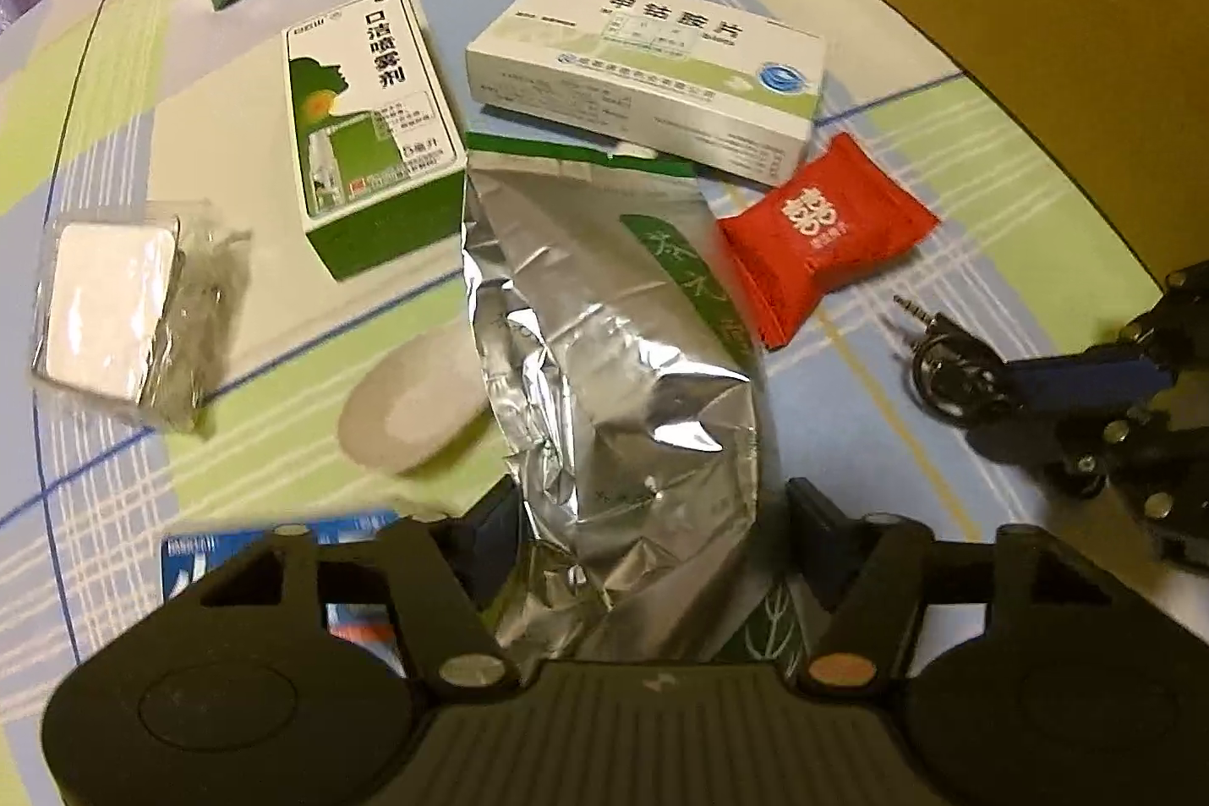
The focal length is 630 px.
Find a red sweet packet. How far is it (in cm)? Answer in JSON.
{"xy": [818, 239], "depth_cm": 18.2}
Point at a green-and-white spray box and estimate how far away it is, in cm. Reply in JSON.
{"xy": [365, 129], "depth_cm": 17.9}
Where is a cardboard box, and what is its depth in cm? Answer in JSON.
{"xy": [1093, 35], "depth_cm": 18.3}
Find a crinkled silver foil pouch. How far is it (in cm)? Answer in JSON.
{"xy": [620, 356], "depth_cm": 12.8}
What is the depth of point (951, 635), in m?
0.154
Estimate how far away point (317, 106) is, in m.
0.183
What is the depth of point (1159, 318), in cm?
14.4
